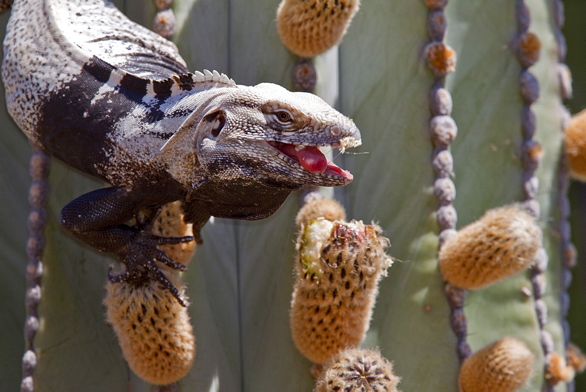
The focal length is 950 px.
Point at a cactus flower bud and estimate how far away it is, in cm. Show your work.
Location: (335, 286)
Endpoints: (316, 362), (351, 221)
Size in pixels = √((351 - 316)² + (362 - 221)²) = 145 px
True size ≈ 6.2 cm
Distance from the camera = focal length × true size / size in pixels = 950 × 6.2 / 145 = 40.6 cm
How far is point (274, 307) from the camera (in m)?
0.455
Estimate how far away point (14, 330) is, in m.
0.496
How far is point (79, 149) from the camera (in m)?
0.399
